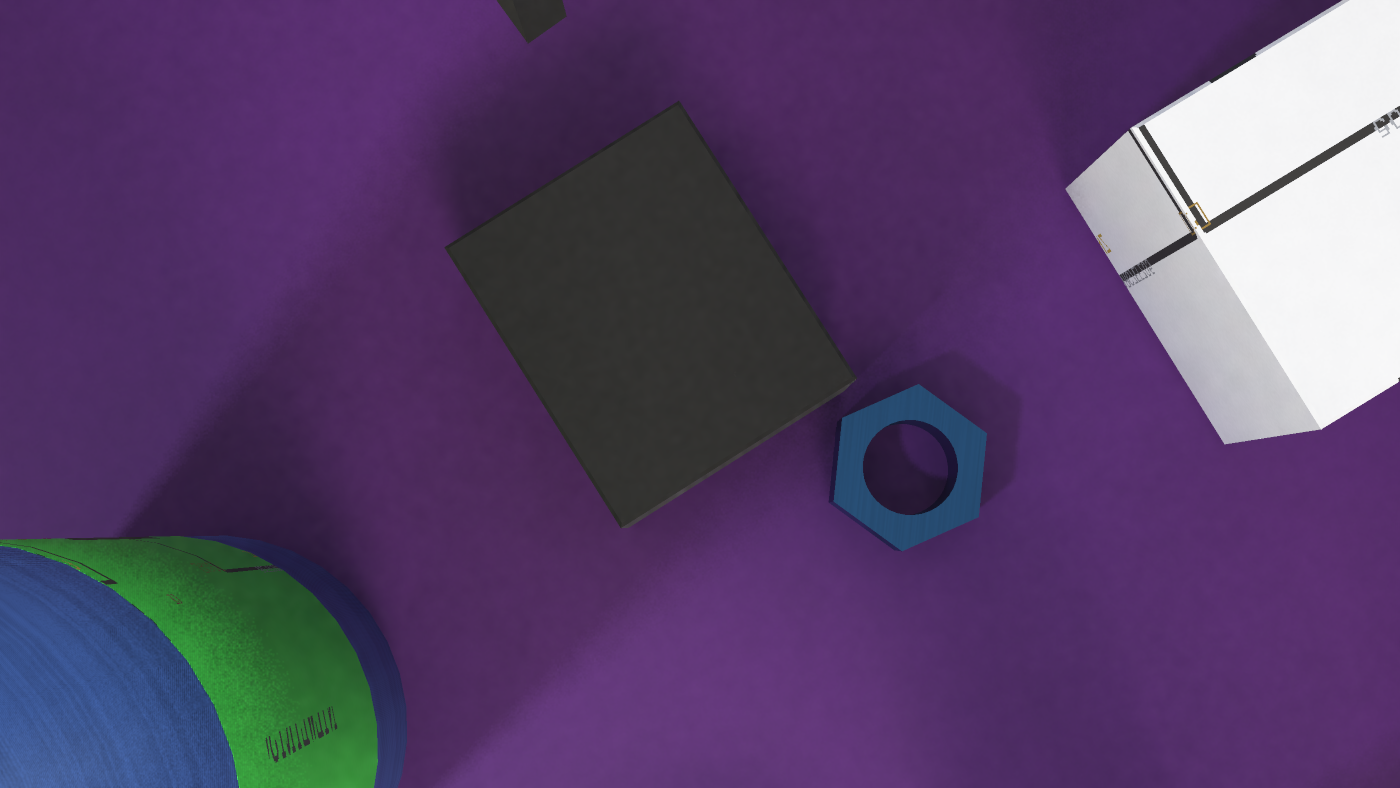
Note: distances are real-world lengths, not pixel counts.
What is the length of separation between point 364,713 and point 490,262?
9.6cm

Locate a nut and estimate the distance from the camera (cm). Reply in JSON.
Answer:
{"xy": [956, 448], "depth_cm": 42.1}

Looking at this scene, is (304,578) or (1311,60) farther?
(304,578)

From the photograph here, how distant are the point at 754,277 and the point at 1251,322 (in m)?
0.100

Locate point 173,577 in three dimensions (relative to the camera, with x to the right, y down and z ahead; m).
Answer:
(-0.088, 0.031, 0.318)

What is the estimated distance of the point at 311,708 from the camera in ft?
1.109

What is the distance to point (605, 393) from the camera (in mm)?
397

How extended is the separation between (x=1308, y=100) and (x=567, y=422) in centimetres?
16.1

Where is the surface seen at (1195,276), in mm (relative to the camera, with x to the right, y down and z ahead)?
(101, -24, 388)

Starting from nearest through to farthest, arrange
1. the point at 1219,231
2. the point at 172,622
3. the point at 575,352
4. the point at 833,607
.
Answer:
the point at 172,622 < the point at 1219,231 < the point at 575,352 < the point at 833,607

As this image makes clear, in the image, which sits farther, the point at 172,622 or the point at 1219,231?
the point at 1219,231

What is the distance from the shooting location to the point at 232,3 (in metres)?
0.445

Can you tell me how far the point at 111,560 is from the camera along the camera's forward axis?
0.304m

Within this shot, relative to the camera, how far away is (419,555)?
436 mm

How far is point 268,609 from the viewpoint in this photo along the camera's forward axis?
1.149 feet

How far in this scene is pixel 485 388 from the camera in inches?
17.28

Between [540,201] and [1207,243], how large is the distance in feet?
0.444

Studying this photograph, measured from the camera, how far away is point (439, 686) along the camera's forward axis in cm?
43.4
